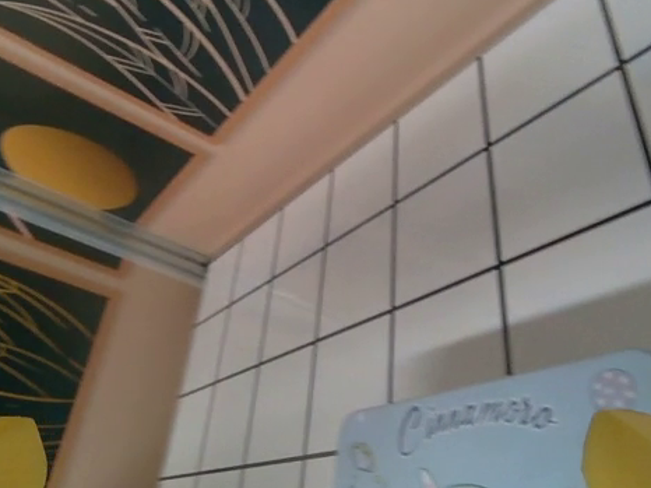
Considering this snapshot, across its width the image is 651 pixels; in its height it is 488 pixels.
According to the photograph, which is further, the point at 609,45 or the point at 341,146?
the point at 341,146

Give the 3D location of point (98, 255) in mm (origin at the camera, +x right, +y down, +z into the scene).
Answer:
(-337, 16, 802)

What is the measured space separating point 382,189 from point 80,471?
1.718 feet

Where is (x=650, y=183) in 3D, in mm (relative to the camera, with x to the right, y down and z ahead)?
(170, -32, 295)

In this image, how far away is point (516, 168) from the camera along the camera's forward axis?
379 mm

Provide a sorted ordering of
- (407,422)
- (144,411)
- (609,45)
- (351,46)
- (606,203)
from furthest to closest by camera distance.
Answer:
1. (144,411)
2. (351,46)
3. (609,45)
4. (606,203)
5. (407,422)

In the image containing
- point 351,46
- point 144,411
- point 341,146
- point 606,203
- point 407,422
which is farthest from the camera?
point 144,411

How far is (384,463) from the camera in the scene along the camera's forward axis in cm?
26.6

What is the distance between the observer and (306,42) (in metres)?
0.511

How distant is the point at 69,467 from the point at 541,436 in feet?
2.137

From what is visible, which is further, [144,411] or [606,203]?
[144,411]

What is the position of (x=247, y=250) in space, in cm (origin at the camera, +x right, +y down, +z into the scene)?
(-10.1, 0.9, 71.3)

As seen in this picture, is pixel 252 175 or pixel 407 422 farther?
pixel 252 175

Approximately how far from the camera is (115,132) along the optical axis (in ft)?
2.112

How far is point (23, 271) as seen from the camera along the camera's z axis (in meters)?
0.730

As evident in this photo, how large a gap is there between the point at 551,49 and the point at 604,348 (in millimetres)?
223

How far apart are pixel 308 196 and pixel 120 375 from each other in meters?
0.378

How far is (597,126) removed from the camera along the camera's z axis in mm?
337

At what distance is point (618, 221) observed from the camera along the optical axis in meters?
0.302

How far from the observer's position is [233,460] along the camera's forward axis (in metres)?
0.538

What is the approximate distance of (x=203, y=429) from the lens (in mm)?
620

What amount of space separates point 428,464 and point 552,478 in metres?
0.061

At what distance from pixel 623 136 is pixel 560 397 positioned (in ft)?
0.599
